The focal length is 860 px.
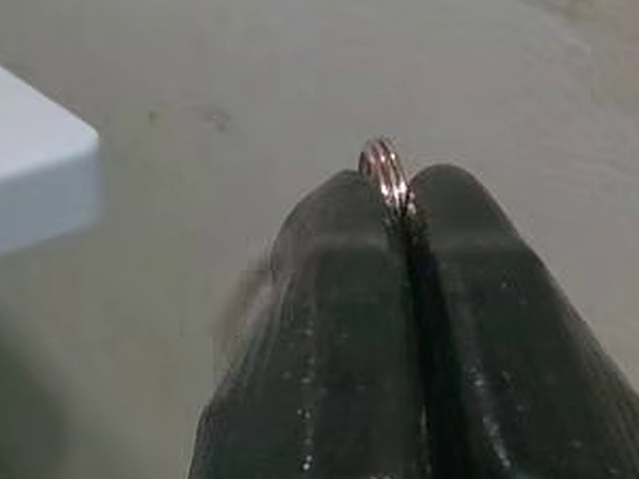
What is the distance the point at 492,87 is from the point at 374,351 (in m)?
0.329

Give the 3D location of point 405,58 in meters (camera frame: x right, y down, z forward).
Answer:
(0.042, -0.088, 0.408)

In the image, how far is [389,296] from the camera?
72mm

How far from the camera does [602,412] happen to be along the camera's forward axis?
0.064 meters

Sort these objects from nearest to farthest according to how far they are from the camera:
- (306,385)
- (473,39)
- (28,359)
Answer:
(306,385)
(473,39)
(28,359)

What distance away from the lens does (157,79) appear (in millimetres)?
574

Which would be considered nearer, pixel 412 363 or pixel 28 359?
pixel 412 363

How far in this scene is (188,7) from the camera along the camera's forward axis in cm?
52.3

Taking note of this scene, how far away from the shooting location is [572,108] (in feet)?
1.155

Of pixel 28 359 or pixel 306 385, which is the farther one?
pixel 28 359

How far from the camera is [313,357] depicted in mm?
65

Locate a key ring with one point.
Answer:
[378, 163]

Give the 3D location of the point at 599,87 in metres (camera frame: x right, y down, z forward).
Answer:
(0.112, -0.061, 0.341)

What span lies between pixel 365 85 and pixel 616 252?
150mm

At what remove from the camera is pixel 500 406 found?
0.063m

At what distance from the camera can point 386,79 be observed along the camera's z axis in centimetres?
42.2

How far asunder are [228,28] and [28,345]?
0.494 m
